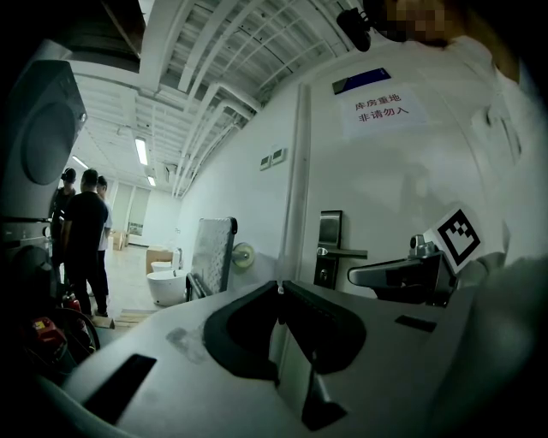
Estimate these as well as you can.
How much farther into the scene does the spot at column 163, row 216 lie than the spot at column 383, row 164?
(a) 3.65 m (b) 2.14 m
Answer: (a) 3.65 m
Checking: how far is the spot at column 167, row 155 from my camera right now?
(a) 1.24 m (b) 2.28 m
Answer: (b) 2.28 m
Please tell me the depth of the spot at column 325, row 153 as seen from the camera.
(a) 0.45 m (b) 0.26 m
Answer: (a) 0.45 m
